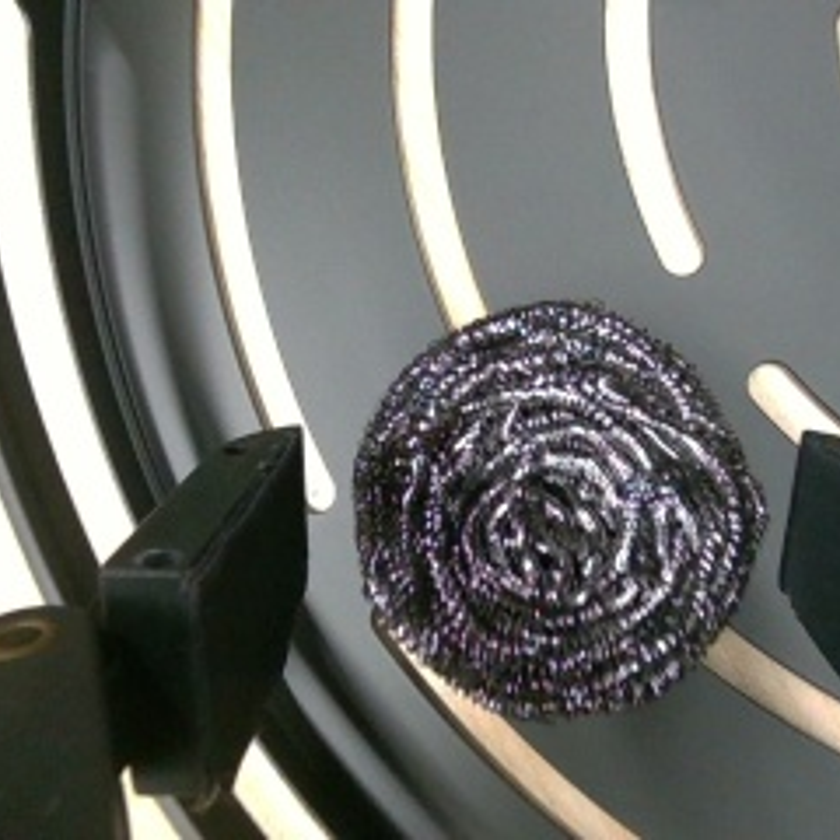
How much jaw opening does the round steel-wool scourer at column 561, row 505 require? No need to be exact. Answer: Around 6 centimetres.
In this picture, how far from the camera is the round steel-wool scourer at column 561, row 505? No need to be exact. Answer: Around 10 centimetres.
